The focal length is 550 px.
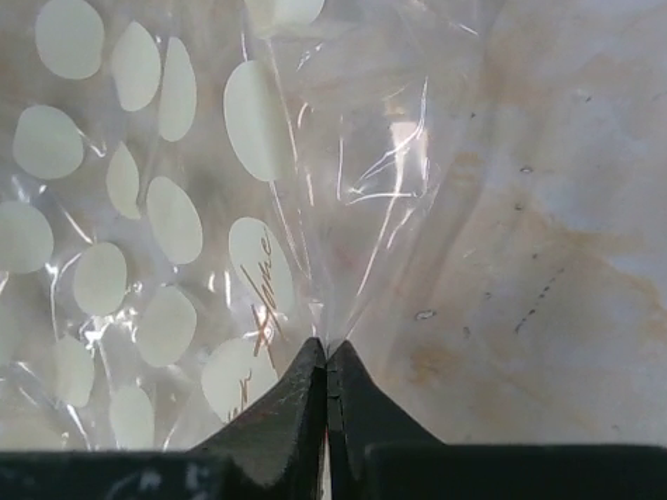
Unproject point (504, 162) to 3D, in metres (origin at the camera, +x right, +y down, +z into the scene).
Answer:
(0.046, -0.023, 0.148)

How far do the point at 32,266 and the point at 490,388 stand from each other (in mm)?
198

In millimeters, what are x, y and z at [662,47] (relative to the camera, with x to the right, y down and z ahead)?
(78, -48, 131)

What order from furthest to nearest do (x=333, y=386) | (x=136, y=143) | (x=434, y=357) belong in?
(x=136, y=143) > (x=434, y=357) > (x=333, y=386)

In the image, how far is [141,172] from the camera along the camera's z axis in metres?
0.212

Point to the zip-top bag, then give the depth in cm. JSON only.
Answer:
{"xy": [134, 191], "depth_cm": 21.4}

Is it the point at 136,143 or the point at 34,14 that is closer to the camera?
the point at 136,143

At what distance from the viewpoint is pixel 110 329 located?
0.220 metres

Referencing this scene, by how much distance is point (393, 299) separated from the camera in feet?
0.538

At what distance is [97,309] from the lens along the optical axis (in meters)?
0.223

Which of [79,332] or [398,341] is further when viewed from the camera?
[79,332]

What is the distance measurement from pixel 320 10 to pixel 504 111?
0.217 ft

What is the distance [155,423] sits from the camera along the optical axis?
207 millimetres

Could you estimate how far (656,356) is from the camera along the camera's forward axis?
0.132 metres

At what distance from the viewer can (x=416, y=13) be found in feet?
0.521

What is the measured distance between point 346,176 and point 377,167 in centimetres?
1.0

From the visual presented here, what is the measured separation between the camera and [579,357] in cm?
14.0
